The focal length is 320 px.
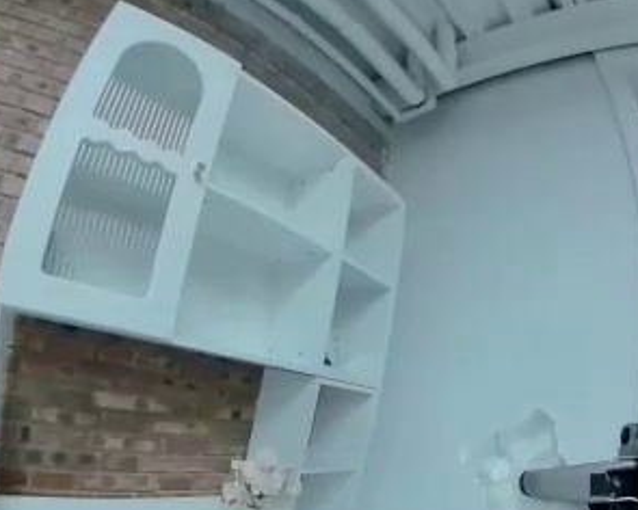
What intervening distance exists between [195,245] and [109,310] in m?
0.41

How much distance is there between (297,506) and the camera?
0.91 metres

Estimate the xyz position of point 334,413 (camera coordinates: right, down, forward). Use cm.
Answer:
(6.7, 51.8, 100.7)

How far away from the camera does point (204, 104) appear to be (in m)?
0.66

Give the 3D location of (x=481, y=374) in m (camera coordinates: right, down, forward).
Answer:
(0.593, 0.388, 1.092)

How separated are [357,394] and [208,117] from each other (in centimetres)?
86.4

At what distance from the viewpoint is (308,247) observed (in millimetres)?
872

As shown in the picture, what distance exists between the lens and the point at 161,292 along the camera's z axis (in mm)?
517

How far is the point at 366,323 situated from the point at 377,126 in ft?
3.87

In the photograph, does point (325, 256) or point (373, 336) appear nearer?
point (325, 256)

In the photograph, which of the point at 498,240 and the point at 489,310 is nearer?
the point at 489,310

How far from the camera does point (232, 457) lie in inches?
34.43

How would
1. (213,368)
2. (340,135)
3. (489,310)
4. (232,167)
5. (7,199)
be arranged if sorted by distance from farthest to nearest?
1. (340,135)
2. (489,310)
3. (232,167)
4. (213,368)
5. (7,199)

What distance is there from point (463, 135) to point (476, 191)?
1.102 feet

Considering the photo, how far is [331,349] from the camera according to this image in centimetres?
98.9

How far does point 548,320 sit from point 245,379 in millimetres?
1041

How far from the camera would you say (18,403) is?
1.632ft

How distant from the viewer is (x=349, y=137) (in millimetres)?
1612

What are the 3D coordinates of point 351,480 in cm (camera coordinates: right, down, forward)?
(13.0, 67.5, 85.0)

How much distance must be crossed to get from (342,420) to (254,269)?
1.845 ft

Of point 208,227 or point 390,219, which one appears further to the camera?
point 390,219

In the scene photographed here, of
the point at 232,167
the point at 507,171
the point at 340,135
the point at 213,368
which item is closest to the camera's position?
the point at 213,368

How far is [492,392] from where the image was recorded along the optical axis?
104.1 centimetres
